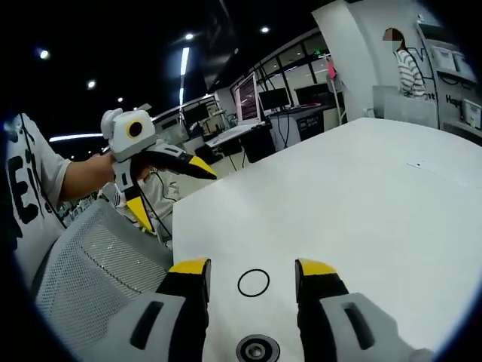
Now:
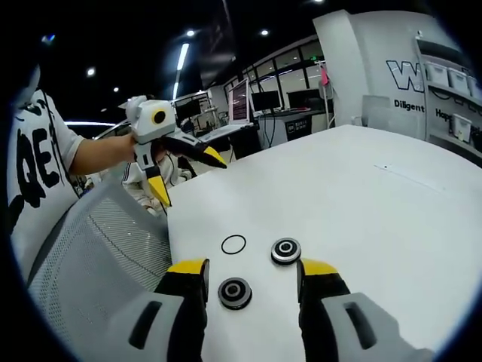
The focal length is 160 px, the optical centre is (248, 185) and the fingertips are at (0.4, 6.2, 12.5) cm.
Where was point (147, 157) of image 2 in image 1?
[126, 176]
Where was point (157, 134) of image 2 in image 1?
[135, 149]
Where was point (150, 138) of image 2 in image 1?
[128, 154]
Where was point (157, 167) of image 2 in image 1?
[136, 187]
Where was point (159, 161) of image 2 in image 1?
[144, 178]
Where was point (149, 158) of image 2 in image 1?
[128, 177]
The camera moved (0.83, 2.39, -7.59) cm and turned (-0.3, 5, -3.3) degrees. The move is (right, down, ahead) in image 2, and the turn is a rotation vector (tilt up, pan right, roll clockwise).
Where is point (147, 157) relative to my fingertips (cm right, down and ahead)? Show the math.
Same point in image 1: (126, 176)
Lens distortion: too large to triangulate
Depth by eye ≈ 21.2 cm
Right of the camera ≈ -15.9 cm
Down from the camera ≈ -4.4 cm
From the fingertips = (right, down, depth) - fingertips = (-15.9, -4.4, 21.2) - (0.4, 6.2, 12.5) = (-16.3, -10.6, 8.7) cm
Between the fingers? no
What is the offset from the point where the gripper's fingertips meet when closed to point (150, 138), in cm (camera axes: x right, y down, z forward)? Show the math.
Same point in image 1: (128, 154)
Lens distortion: large, but it mostly cancels out here
Without the rotation = (128, 154) rotated by (0.3, -5, 3.3) degrees = (107, 143)
Shift in x = 107 - 150 = -43 px
Pixels from centre = 107 - 248 = -141 px
Depth = (focal length * move right - pixels from centre * move ahead) / shift = (160 * 0.83 - (-141) * (-7.59)) / (-43) = (132.8 - 1070.19) / (-43) = -937.39 / (-43) = 21.8 cm
Right of the camera ≈ -16.2 cm
Down from the camera ≈ -7.7 cm
From the fingertips = (right, down, depth) - fingertips = (-16.2, -7.7, 21.8) - (0.4, 6.2, 12.5) = (-16.6, -13.9, 9.3) cm
Between the fingers? no
